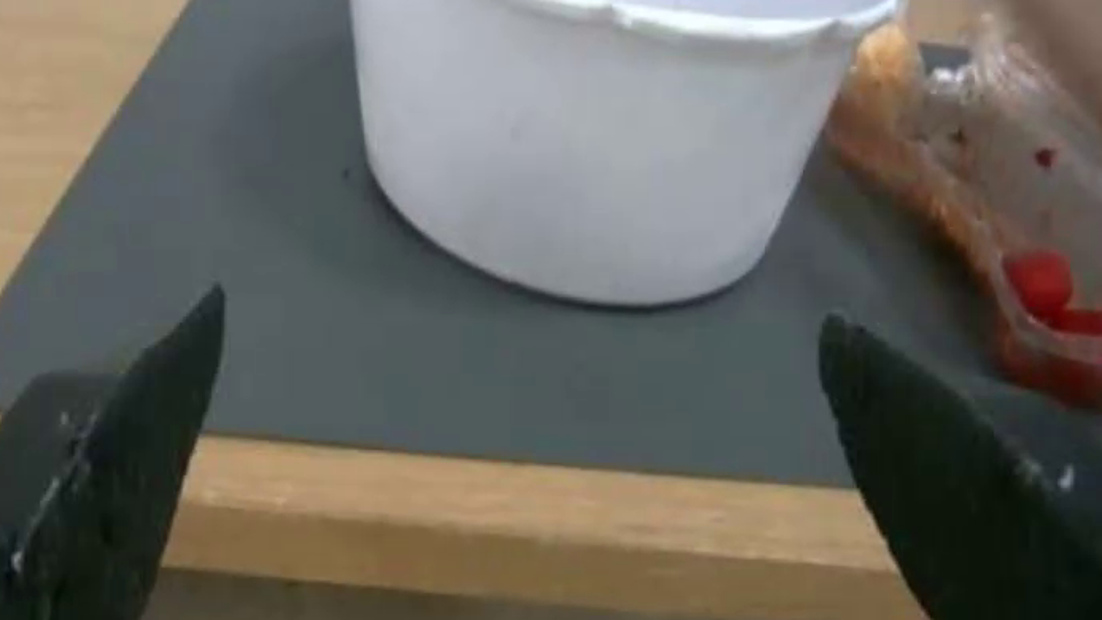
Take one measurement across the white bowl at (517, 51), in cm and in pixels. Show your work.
Actual size ≈ 17.6 cm
Edge pixels: (350, 4), (816, 137)
Size in the image = √((816 − 350)² + (137 − 4)²) = 485 px
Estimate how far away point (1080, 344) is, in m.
0.268
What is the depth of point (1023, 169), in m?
0.383
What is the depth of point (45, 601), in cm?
7.9
